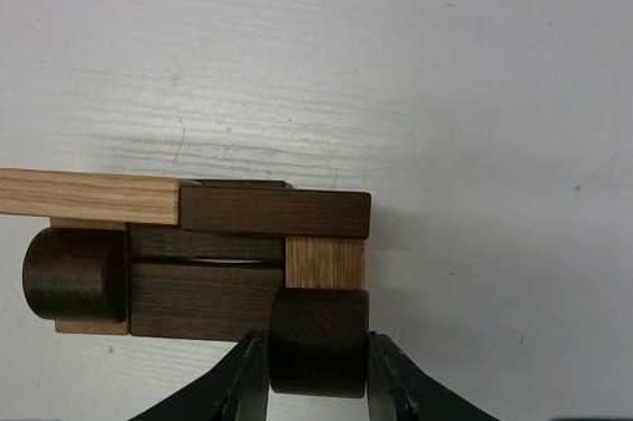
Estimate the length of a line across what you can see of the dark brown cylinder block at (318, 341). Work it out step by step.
True size ≈ 3.3 cm
Edges: (316, 395), (320, 289)
Size in the image = sqrt((320 - 316)^2 + (395 - 289)^2) = 106 px
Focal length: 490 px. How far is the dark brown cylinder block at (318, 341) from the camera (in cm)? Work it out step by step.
Depth = focal length * true size / size in the image = 490 * 3.3 / 106 = 15.3 cm
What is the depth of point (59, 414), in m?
0.226
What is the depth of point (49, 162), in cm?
21.0
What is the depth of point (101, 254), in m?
0.173
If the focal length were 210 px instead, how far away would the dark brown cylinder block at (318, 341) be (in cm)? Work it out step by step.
Depth = focal length * true size / size in the image = 210 * 3.3 / 106 = 6.5 cm
